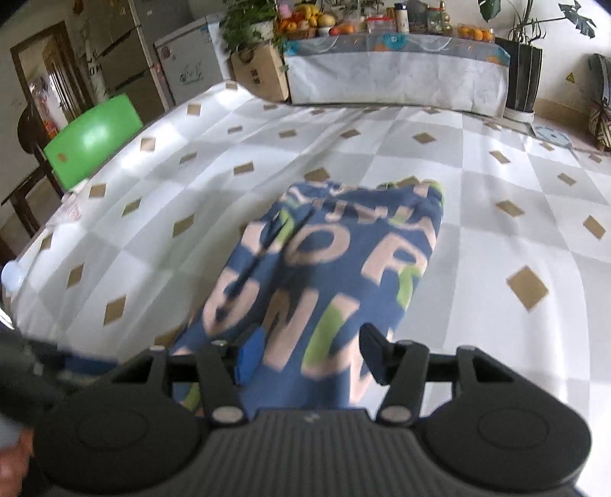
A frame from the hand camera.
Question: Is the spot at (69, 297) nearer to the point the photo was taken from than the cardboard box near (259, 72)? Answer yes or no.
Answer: Yes.

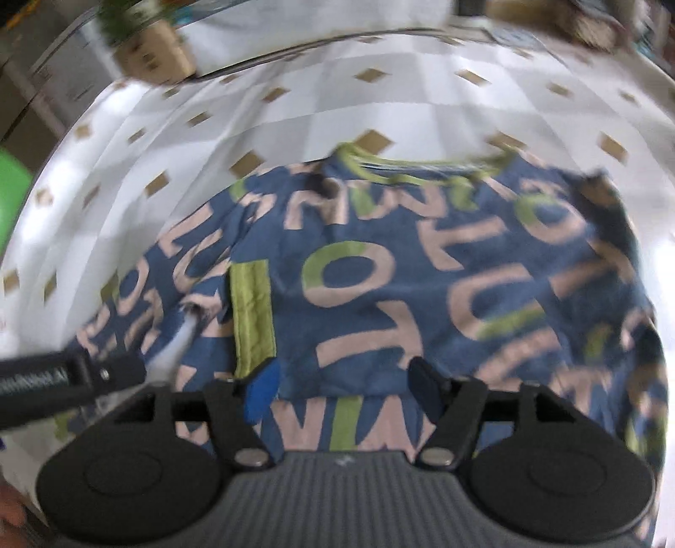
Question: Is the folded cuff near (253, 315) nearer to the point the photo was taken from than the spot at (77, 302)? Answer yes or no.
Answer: Yes.

